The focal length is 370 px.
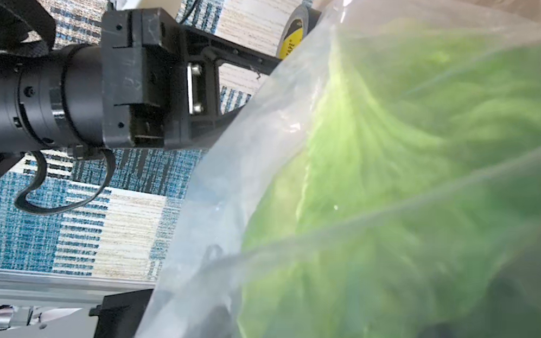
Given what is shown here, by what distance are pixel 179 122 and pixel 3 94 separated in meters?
0.097

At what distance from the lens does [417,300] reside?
117mm

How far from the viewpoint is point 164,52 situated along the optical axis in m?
0.204

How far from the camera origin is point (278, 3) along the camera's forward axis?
53.7 cm

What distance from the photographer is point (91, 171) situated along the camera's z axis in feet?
2.079

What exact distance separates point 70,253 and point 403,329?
70.5 centimetres

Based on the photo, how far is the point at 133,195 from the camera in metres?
0.669

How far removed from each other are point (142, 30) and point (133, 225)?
21.78 inches

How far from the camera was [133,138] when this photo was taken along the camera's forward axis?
199mm

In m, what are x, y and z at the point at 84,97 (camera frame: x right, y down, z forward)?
(-0.102, -0.039, 0.218)

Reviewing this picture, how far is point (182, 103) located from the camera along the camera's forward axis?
217 millimetres

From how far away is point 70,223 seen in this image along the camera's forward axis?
0.673 m

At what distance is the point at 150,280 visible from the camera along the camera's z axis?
766 millimetres

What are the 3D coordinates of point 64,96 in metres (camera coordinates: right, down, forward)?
(-0.113, -0.040, 0.219)

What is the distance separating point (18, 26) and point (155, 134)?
9.7 centimetres

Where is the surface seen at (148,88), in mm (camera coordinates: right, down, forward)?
(-62, -40, 197)

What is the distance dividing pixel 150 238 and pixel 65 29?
35.7cm
